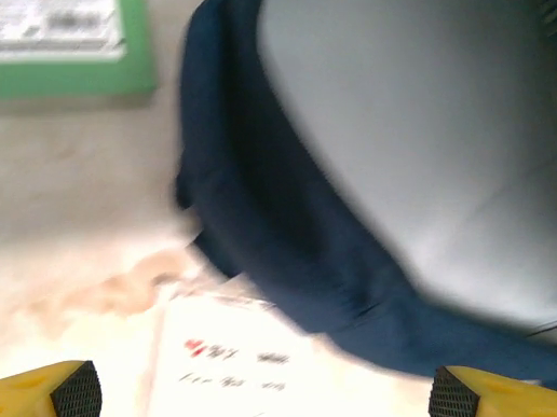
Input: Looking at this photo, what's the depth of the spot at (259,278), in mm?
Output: Maybe 182 mm.
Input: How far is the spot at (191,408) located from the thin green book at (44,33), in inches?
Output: ~7.7 in
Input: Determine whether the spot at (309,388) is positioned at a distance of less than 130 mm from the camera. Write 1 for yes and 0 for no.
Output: 0
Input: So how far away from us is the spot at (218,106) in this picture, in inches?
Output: Close to 7.2 in.
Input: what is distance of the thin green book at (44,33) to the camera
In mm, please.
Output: It's about 201 mm away.
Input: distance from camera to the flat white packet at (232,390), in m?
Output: That's 0.213 m.
